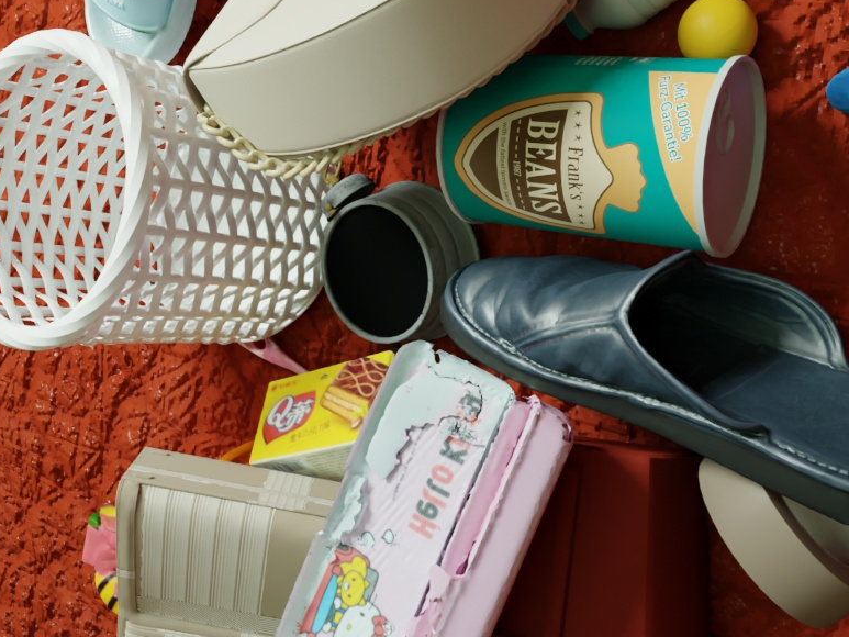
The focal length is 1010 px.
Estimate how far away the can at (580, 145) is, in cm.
53.6
